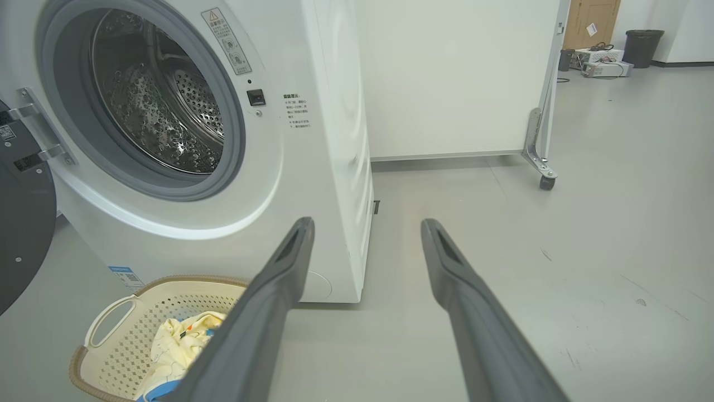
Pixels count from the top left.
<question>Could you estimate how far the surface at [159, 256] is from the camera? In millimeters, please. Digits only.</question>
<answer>571</answer>
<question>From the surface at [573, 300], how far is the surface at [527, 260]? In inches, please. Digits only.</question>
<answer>5.3</answer>
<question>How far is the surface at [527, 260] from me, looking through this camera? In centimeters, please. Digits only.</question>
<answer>69.3</answer>
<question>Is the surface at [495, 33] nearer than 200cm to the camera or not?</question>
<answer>Yes</answer>
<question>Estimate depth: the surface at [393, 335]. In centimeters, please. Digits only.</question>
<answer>57.4</answer>
